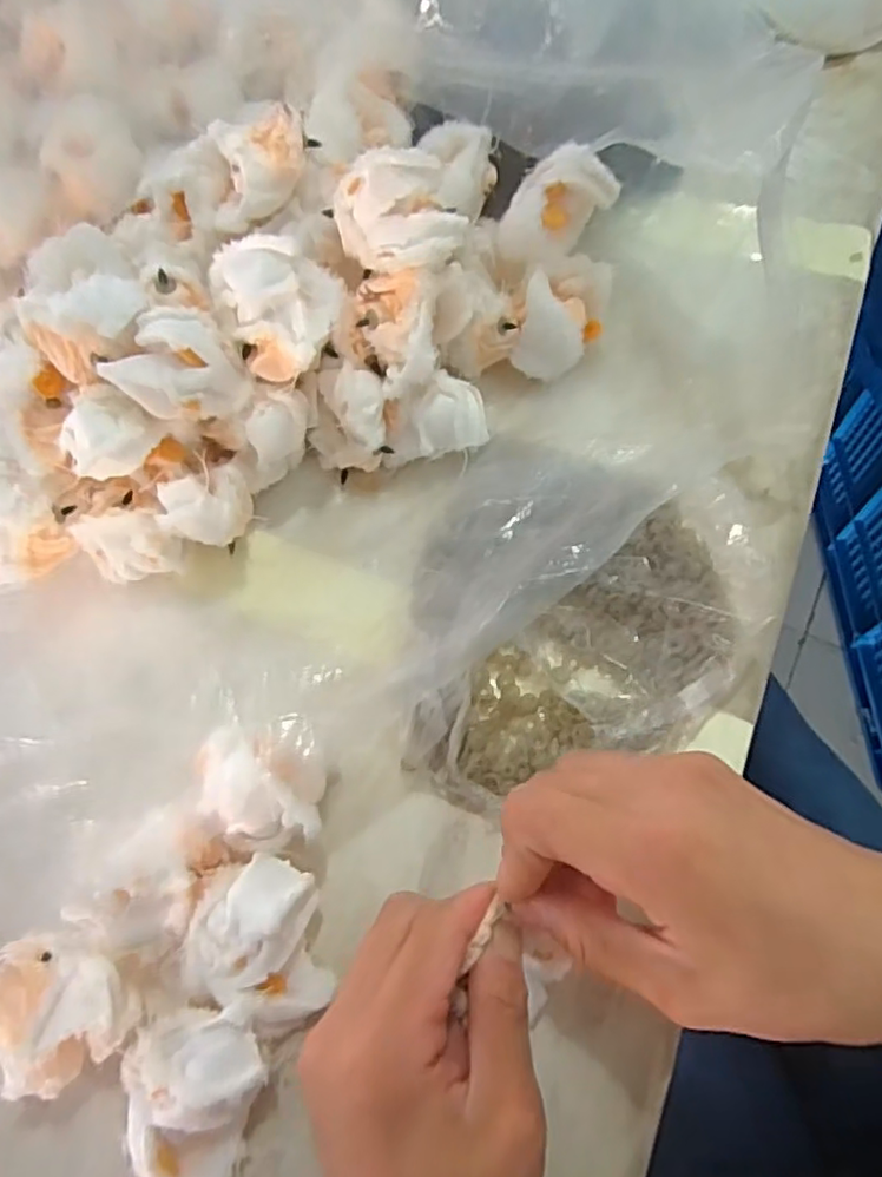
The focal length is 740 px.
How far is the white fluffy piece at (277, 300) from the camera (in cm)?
34.7
